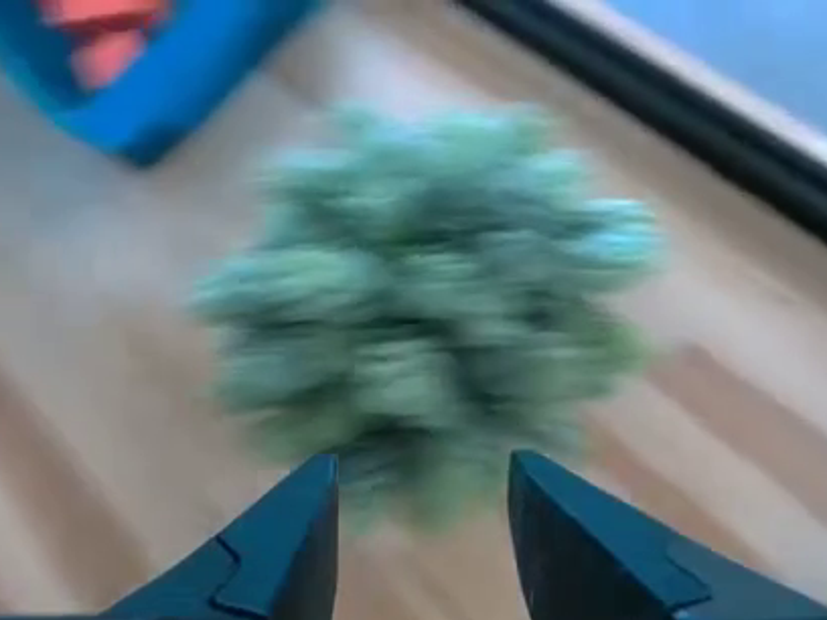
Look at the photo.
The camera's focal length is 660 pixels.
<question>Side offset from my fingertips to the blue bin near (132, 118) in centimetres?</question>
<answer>Something like 13.4 centimeters to the left.</answer>
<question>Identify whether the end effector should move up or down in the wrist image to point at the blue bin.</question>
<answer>Go up to aim at the blue bin.</answer>
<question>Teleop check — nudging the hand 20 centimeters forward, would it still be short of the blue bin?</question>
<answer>yep</answer>
